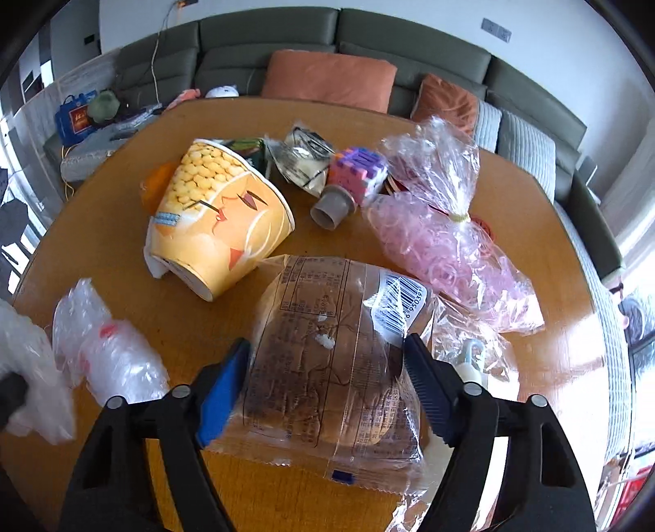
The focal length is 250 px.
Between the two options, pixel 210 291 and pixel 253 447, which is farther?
pixel 210 291

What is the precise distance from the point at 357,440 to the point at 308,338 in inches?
1.75

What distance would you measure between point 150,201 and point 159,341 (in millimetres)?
94

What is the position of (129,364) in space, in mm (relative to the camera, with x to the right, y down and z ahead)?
(-100, 44, 93)

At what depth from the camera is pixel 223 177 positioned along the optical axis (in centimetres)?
13.1

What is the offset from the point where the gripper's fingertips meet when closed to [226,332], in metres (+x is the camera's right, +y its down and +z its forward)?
(-0.064, -0.001, 0.018)

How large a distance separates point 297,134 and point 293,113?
155 mm

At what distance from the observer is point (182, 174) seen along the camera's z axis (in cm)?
12.0

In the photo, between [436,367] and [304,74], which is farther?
[304,74]

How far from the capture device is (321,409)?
0.271 ft

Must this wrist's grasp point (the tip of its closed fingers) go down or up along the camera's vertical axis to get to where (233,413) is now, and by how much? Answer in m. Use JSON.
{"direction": "down", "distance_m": 0.018}

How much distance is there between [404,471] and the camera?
77mm

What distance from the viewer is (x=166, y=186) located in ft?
0.44

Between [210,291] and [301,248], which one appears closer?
[210,291]

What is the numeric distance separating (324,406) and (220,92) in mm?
1271

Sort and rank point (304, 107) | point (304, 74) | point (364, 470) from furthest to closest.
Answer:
point (304, 74)
point (304, 107)
point (364, 470)

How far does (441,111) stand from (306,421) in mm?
1126

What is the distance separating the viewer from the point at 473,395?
2.50 inches

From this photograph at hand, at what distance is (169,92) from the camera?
933 millimetres

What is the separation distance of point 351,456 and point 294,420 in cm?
2.6

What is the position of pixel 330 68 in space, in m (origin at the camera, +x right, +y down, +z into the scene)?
(0.015, -0.859, 0.780)

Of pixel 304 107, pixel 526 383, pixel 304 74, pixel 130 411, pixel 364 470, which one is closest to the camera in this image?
pixel 130 411

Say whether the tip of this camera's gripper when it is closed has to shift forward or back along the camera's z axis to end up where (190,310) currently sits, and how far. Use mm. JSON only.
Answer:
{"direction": "forward", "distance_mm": 22}

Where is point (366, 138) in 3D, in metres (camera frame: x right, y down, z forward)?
(0.054, -0.187, 0.303)

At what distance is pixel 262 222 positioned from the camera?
14.7 centimetres

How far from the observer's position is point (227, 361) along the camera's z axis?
0.283 ft

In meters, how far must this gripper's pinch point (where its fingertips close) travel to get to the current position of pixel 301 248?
0.09
